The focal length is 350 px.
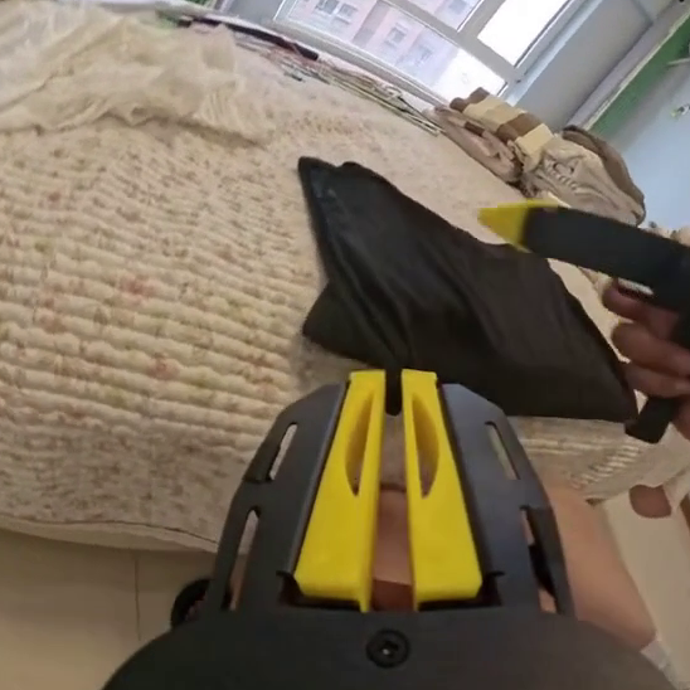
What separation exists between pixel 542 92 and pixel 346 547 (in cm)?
336.5

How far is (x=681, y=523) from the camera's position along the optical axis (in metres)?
1.422

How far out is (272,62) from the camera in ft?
2.571

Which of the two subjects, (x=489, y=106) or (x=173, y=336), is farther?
(x=489, y=106)

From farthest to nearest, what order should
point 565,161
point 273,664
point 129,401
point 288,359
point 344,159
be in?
point 565,161 > point 344,159 > point 288,359 > point 129,401 > point 273,664

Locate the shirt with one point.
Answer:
(448, 296)

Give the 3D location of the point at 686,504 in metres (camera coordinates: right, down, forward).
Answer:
(2.228, 1.038, 1.484)

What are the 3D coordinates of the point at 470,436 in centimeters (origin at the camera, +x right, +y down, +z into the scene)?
(3.2, 2.4, 8.7)

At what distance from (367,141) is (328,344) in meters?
0.506

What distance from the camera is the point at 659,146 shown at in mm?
1824

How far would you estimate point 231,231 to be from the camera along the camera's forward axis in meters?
0.237

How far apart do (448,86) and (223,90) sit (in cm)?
289.9

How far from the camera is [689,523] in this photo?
1.433 m

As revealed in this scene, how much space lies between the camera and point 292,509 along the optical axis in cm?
7.3

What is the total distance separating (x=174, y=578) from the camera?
0.554 meters

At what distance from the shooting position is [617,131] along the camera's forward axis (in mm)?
2158

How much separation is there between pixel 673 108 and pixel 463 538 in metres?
3.572

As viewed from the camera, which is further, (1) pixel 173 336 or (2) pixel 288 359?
(2) pixel 288 359
